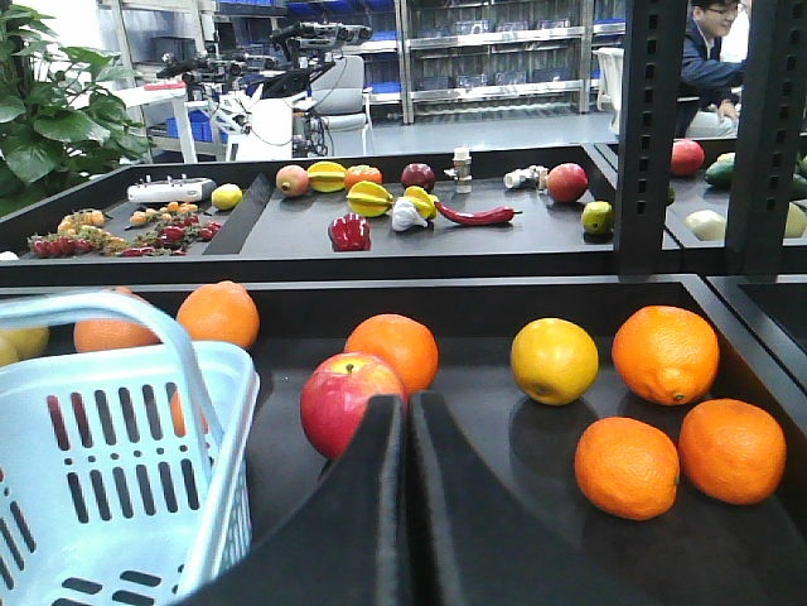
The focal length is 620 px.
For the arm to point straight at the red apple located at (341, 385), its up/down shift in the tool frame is 0.20 meters down.
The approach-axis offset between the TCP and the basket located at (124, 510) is 0.29 meters.
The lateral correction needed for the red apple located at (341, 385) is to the left.
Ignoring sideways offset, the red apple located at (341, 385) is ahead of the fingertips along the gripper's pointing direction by 0.37 meters.
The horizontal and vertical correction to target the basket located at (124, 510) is 0.22 meters to the left and 0.26 meters down.
